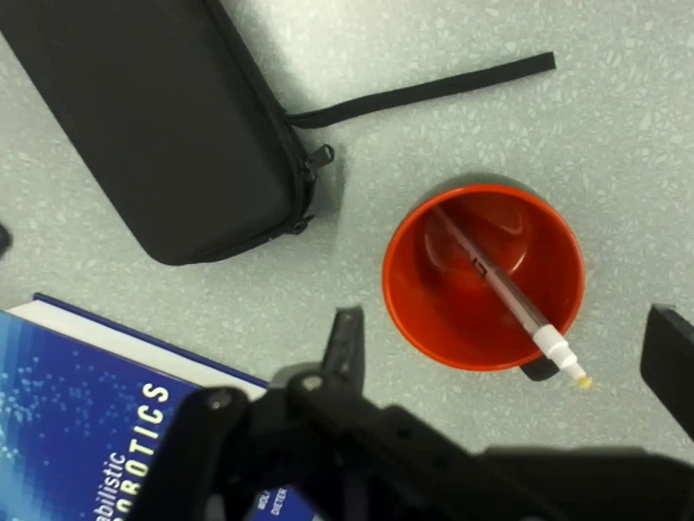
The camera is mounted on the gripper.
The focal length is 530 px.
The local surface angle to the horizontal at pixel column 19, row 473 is 1°.
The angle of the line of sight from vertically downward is 22°.
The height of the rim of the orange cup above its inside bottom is 8.0 cm.
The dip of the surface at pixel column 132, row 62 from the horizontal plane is 0°.
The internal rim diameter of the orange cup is 8.2 cm.
